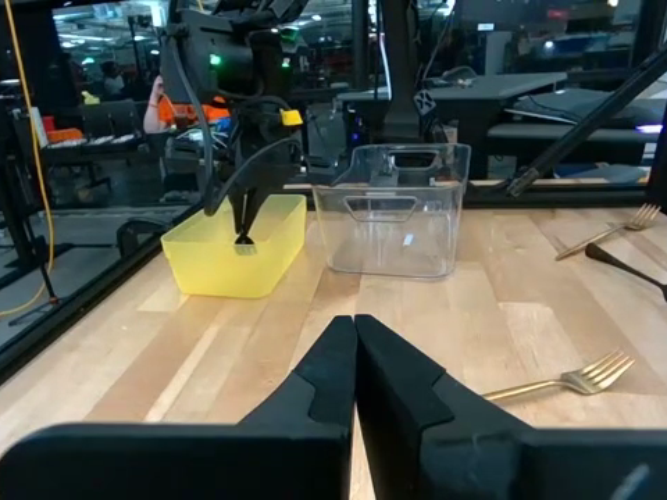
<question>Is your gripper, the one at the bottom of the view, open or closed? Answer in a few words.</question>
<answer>Closed, fingertips together</answer>
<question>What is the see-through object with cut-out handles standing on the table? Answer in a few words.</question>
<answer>A clear plastic bin</answer>
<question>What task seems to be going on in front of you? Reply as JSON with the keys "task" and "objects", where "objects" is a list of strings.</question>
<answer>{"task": "sorting utensils into containers", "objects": ["gold forks", "black utensil", "yellow bin", "clear plastic bin"]}</answer>
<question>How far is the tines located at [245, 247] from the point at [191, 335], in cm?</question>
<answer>10.3 cm</answer>
